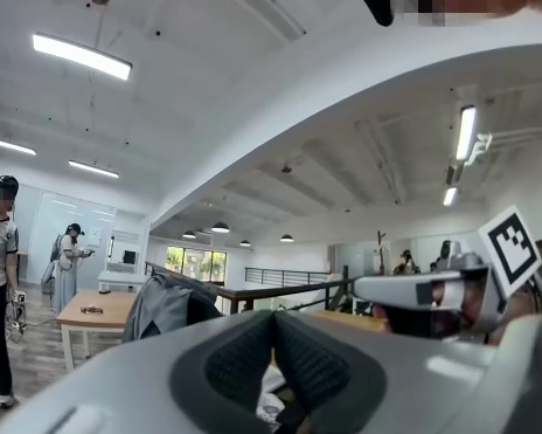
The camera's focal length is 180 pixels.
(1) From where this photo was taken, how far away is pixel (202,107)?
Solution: 2.60 m
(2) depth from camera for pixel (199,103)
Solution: 2.52 m
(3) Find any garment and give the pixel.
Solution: (166,304)
